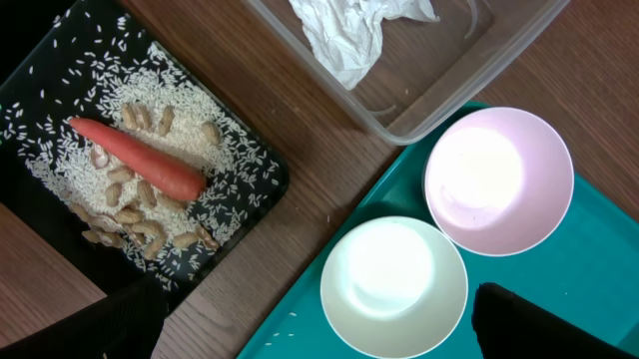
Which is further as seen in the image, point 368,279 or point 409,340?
point 368,279

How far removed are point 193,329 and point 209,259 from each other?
74 mm

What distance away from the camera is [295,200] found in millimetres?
305

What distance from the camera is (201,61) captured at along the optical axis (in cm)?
29.6

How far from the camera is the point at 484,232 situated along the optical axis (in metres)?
0.282

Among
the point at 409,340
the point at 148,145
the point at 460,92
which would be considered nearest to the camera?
the point at 460,92

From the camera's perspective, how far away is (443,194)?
28.9 cm

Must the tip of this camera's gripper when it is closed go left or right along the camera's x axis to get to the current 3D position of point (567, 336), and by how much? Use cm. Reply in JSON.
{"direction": "right", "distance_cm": 5.0}

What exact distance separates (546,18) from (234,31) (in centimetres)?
24.2

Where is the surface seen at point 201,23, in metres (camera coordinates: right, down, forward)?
(-0.109, -0.143, 0.293)

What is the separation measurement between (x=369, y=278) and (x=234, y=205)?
14.2 centimetres

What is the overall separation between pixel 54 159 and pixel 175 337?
0.204 metres

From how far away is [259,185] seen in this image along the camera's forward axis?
30.0 centimetres

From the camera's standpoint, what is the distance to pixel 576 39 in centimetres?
29.7

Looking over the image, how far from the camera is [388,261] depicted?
11.67 inches

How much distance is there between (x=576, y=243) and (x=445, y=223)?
0.141 m

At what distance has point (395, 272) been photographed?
29.8cm

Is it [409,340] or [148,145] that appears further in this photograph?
[148,145]

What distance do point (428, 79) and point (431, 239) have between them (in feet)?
0.480

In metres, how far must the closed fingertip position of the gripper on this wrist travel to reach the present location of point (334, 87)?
0.163

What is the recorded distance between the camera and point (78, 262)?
278 millimetres

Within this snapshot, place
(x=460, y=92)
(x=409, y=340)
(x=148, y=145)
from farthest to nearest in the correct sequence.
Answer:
(x=148, y=145)
(x=409, y=340)
(x=460, y=92)

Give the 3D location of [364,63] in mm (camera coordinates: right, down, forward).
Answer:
(38, -100, 278)

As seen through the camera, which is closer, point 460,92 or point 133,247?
point 460,92

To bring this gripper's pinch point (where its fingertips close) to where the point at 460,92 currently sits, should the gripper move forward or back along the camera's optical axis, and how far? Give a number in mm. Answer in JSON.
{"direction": "forward", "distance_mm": 113}

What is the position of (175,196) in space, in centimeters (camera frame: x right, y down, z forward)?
(-12.7, 1.5, 28.1)

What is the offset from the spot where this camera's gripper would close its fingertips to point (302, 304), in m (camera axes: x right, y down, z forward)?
(-0.017, 0.085, 0.213)
